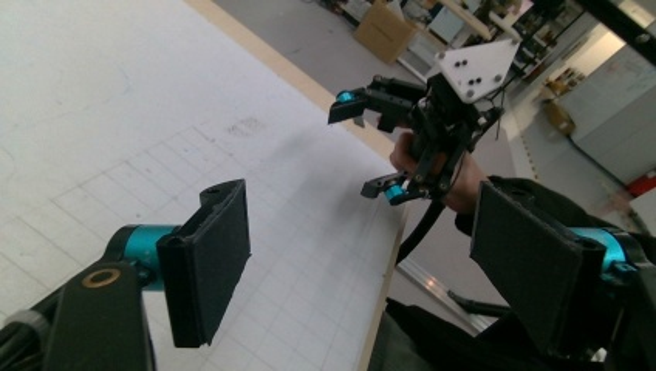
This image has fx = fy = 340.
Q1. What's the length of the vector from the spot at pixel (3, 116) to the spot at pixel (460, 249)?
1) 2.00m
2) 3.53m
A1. 1)

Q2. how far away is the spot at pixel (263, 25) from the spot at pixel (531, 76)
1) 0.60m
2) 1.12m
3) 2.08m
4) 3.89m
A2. 4)

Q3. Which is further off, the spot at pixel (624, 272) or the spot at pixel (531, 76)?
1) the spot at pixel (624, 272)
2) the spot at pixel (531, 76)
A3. 2)

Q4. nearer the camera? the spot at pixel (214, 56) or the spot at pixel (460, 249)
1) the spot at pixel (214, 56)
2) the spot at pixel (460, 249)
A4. 1)

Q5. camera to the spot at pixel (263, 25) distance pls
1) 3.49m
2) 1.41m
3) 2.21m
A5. 3)

